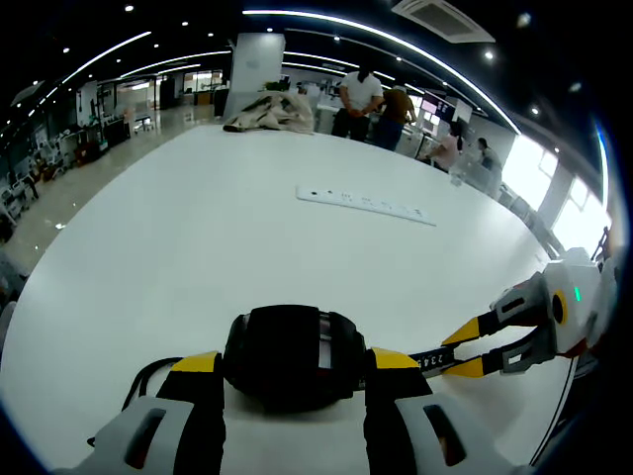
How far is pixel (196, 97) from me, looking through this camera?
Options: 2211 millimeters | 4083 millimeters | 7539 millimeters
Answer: 4083 millimeters
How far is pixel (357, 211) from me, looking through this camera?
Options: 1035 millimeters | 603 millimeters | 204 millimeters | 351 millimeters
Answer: 351 millimeters
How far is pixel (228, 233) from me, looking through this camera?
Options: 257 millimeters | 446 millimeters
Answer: 257 millimeters
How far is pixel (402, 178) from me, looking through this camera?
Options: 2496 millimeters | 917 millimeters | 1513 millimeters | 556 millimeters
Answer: 556 millimeters
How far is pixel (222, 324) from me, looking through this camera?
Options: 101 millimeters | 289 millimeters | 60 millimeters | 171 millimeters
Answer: 171 millimeters
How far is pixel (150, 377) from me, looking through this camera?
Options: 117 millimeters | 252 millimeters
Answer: 117 millimeters
